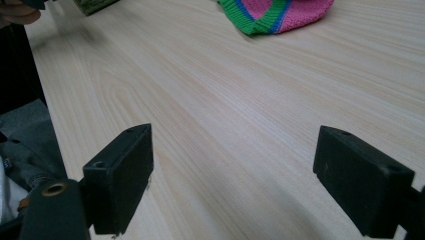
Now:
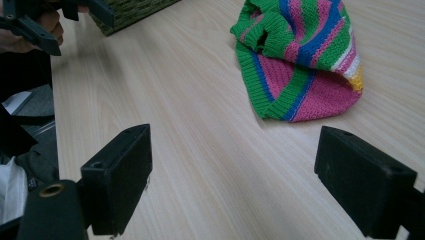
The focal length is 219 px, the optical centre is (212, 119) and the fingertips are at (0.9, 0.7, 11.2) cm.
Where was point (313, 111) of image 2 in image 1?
[296, 18]
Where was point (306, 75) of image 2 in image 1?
[284, 1]
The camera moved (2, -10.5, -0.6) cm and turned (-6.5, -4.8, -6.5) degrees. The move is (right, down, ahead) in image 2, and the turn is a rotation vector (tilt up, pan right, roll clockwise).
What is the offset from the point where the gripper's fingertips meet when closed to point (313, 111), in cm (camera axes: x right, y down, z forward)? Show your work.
Same point in image 1: (296, 18)
Lens distortion: small
Without the rotation = (296, 18) rotated by (6.5, 4.8, 6.5) degrees = (337, -6)
Disparity in y = -6 - 111 = -117 px
Pixels from centre = -6 - 119 = -125 px
Depth = (focal length * move down - pixels from centre * move ahead) / disparity = (219 * (-10.5) - (-125) * (-0.6)) / (-117) = (-2299.5 - 75) / (-117) = -2374.5 / (-117) = 20.3 cm
Right of the camera = (x - centre x) * depth / focal length = (313 - 212) * 20.3 / 219 = 9.4 cm
Down from the camera = (y - centre y) * depth / focal length = (111 - 119) * 20.3 / 219 = -0.7 cm
Offset = (right, down, depth) - fingertips = (9.4, -0.7, 20.3) - (0.9, 0.7, 11.2) = (8.5, -1.4, 9.1) cm
Would closing now pinch that exact spot? no
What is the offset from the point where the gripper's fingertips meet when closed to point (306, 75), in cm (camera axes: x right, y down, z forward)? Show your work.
Same point in image 1: (284, 1)
Lens distortion: small
Without the rotation = (284, 1) rotated by (6.5, 4.8, 6.5) degrees = (327, -27)
Disparity in y = -27 - 75 = -102 px
Pixels from centre = -27 - 119 = -146 px
Depth = (focal length * move down - pixels from centre * move ahead) / disparity = (219 * (-10.5) - (-146) * (-0.6)) / (-102) = (-2299.5 - 87.6) / (-102) = -2387.1 / (-102) = 23.4 cm
Right of the camera = (x - centre x) * depth / focal length = (306 - 212) * 23.4 / 219 = 10.0 cm
Down from the camera = (y - centre y) * depth / focal length = (75 - 119) * 23.4 / 219 = -4.7 cm
Offset = (right, down, depth) - fingertips = (10.0, -4.7, 23.4) - (0.9, 0.7, 11.2) = (9.1, -5.4, 12.2) cm
Would closing now pinch that exact spot? no
